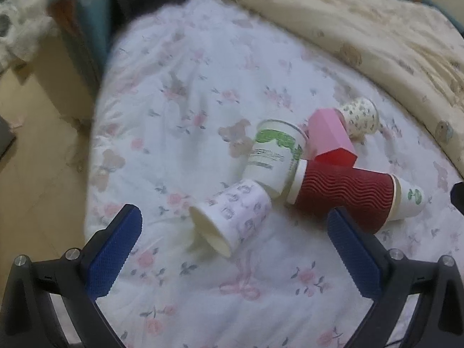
Q: How wide must the gripper open to fit around the lilac-print cup @ [228, 219] in mm? Answer in a sentence.
A: I'd put it at 56 mm.
Q: What depth would a depth sensor at the camera report for the green-logo white cup @ [275, 154] in mm? Answer in a sentence.
A: It's roughly 250 mm from the lens.
Q: If I drew a straight line from the green-logo white cup @ [275, 154] to the floral bed sheet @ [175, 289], how long would it be in mm? Answer in a sentence.
A: My estimate is 195 mm.
